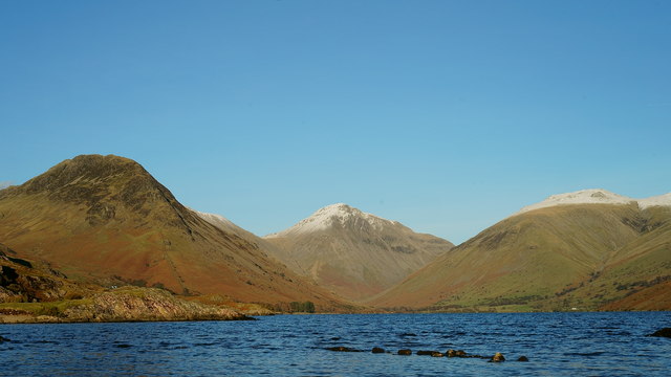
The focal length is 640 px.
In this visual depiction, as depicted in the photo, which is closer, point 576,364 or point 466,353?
point 576,364

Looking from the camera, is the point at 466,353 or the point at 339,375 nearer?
the point at 339,375

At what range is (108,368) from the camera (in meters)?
61.2

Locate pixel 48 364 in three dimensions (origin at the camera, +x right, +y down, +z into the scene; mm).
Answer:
(-27997, 17249, 62812)

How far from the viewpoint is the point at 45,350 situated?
3071 inches

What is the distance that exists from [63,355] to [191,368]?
19.3 meters

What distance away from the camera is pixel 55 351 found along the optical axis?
252 ft

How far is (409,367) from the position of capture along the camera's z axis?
62969 mm

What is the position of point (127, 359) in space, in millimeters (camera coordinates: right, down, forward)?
(-22382, 18435, 69188)

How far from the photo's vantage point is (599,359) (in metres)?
69.6

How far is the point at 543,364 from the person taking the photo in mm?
64875

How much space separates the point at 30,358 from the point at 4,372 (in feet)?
39.9

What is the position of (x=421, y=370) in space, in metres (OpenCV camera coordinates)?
(8.10, 17.04, 60.28)

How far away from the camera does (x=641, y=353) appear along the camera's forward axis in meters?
76.2

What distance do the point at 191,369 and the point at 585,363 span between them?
39.5 meters

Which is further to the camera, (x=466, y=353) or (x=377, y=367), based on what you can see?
(x=466, y=353)

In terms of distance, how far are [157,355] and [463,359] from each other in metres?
35.0

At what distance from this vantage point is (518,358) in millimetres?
70688

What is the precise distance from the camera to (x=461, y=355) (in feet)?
241

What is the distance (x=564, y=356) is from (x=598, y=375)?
738 inches

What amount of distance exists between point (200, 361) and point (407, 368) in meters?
22.4
